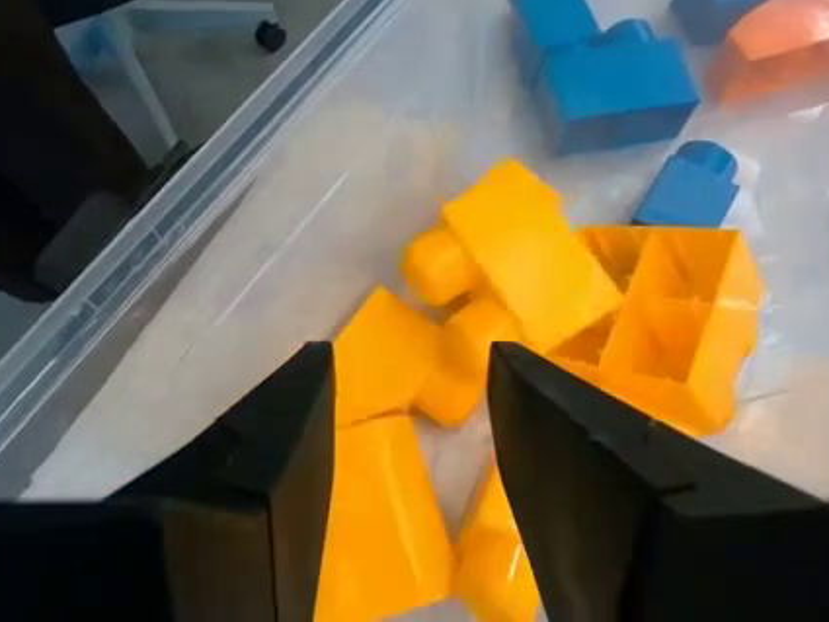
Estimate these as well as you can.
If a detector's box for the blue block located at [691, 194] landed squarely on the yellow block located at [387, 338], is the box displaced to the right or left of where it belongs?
left
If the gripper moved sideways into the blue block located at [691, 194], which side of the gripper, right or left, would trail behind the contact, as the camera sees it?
left
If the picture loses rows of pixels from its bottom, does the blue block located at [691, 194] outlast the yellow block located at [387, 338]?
yes
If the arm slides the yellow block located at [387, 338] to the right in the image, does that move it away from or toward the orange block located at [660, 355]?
toward
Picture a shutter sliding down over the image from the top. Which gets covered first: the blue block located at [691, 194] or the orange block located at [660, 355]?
the blue block
